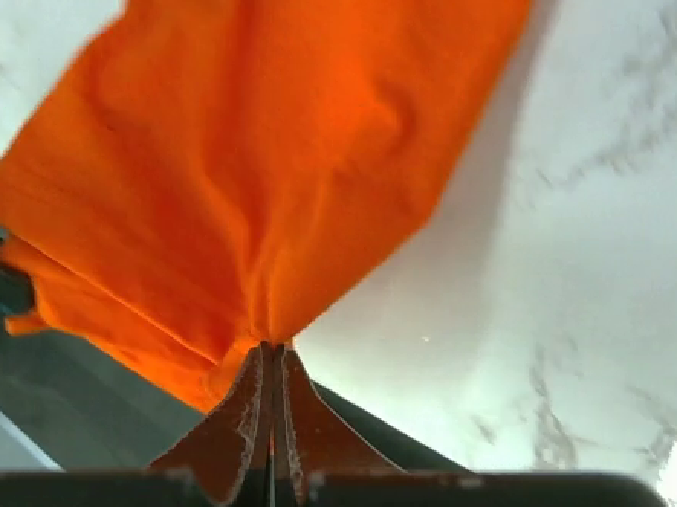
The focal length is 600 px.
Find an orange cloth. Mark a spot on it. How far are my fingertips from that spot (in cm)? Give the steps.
Where the fingertips would meet: at (273, 362), depth ≈ 14.9 cm
Orange cloth: at (259, 132), depth ≈ 19.4 cm
Forward = object depth − fingertip depth = 19.4 − 14.9 = 4.5 cm
Right of the fingertips ≈ -0.5 cm
Down from the fingertips ≈ -6.8 cm
Straight-line distance = √(forward² + right² + down²) = √(4.5² + (-0.5)² + (-6.8)²) = 8.2 cm
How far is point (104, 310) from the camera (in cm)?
18.6
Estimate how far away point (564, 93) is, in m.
0.162
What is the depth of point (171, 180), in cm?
19.2
